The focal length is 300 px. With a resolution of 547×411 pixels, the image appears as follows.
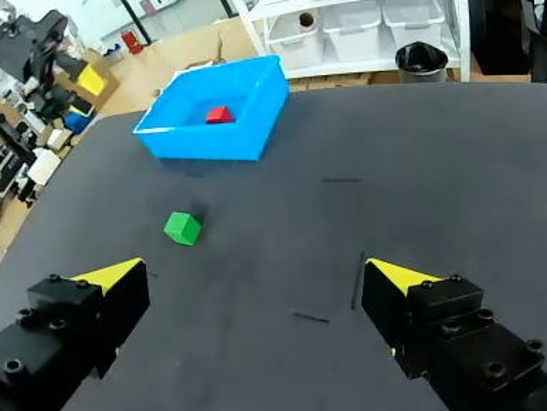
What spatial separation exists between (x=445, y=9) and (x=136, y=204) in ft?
5.581

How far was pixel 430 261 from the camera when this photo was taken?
0.249 metres

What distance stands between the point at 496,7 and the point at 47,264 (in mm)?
1918

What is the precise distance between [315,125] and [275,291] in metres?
0.238

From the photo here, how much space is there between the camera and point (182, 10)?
3141 mm

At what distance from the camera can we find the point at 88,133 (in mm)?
729

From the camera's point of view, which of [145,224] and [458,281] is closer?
[458,281]

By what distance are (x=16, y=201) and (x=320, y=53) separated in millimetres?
3759

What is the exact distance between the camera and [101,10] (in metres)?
3.248

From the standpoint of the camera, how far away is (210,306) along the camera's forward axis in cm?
31.0

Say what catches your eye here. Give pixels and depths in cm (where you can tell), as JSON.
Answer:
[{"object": "box", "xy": [173, 139], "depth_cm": 43.4}, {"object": "green cube", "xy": [182, 230], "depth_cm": 35.1}, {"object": "red cube", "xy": [217, 116]}]

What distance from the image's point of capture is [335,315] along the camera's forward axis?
25.9 cm

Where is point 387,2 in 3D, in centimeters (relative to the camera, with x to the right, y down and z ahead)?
(60.8, -102.9, 120.9)

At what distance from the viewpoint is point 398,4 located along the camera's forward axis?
1199mm

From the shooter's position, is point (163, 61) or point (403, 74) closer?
point (403, 74)

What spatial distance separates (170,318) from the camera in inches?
12.53

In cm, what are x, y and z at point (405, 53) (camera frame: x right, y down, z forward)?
(62.9, -68.8, 116.8)

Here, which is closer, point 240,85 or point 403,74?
point 240,85
